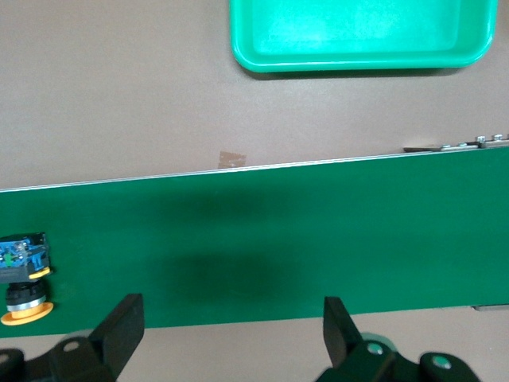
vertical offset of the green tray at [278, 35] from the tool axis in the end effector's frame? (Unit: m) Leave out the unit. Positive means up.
0.204

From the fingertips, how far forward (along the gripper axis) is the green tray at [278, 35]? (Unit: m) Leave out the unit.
0.180

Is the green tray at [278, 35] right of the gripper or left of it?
right

